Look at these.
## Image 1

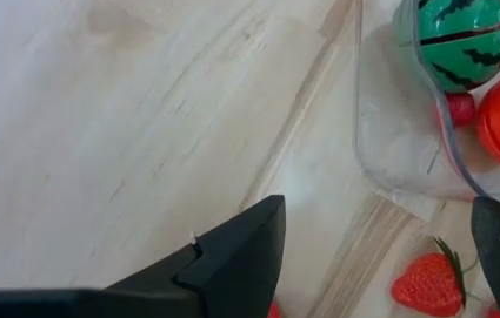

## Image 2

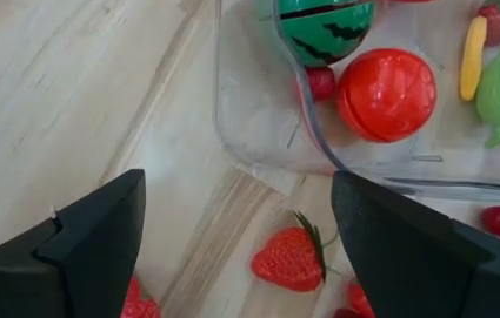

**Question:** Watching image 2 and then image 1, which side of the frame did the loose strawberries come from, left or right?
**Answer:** Left.

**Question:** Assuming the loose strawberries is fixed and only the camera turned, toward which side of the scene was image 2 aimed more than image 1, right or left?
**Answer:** Right.

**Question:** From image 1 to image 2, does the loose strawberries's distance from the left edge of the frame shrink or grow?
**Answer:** Shrink.

